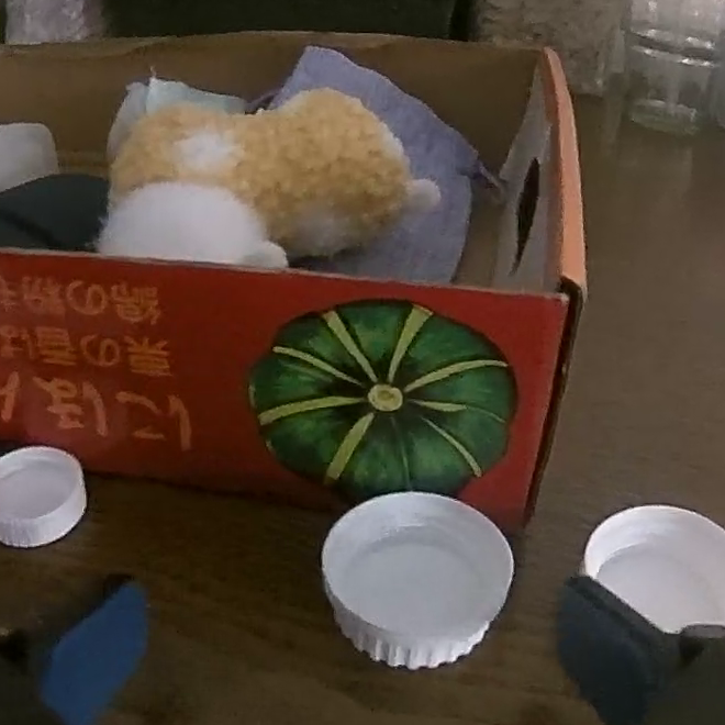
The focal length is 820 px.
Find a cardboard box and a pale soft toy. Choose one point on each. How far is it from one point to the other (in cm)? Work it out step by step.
Cardboard box: pixel (142, 367), depth ≈ 18.8 cm
Pale soft toy: pixel (319, 174), depth ≈ 25.7 cm
Gap across the image ≈ 7.5 cm
Depth gap = 25.7 − 18.8 = 6.9 cm
Straight-line distance = √(gap across the image² + depth gap²) = √(7.5² + 6.9²) = 10.2 cm
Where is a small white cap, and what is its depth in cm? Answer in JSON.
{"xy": [32, 491], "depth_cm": 20.3}
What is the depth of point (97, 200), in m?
0.292
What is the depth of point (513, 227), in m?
0.300
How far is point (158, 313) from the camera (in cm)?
17.7
